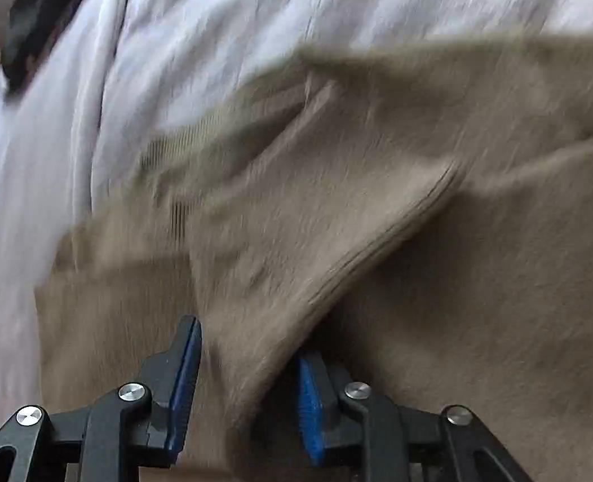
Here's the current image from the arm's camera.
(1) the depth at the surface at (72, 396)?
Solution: About 7.7 in
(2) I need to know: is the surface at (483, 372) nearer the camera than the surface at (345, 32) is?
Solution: Yes
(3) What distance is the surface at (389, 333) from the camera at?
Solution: About 4.6 in
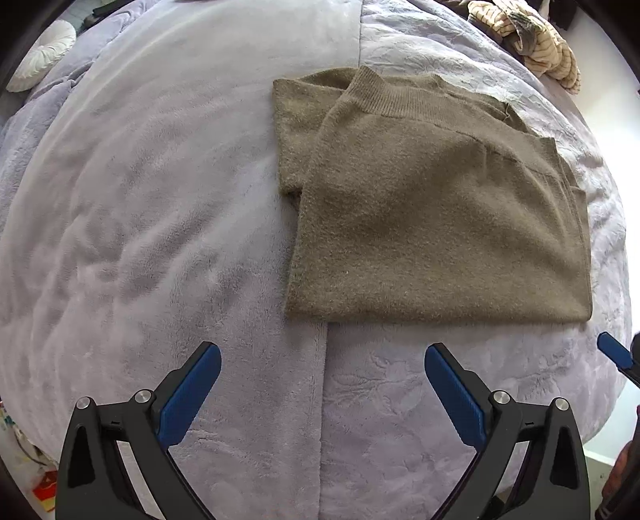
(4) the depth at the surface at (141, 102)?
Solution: About 7.6 in
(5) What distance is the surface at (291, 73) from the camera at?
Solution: About 8.5 in
